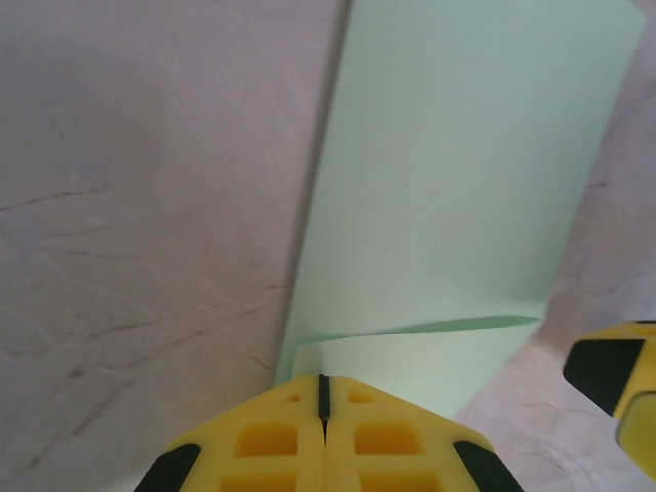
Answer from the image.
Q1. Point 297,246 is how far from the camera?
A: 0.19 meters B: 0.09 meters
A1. B

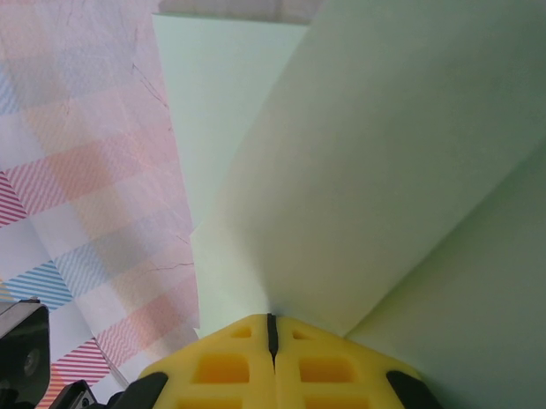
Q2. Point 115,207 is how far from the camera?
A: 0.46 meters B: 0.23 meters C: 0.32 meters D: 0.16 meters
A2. D

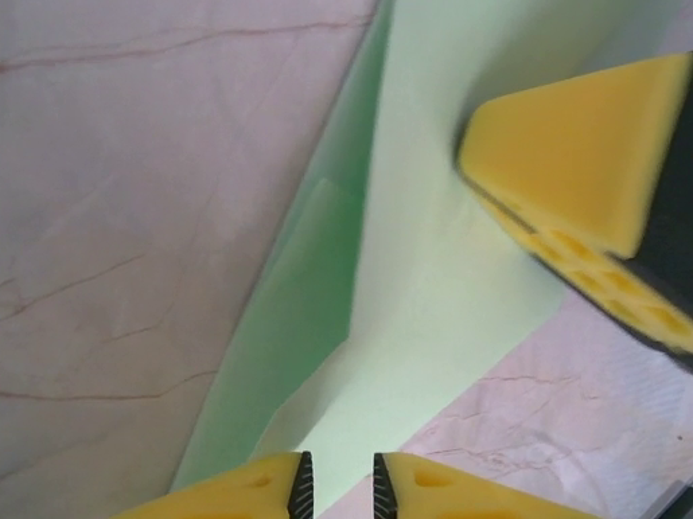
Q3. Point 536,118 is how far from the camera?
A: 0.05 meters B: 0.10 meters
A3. B

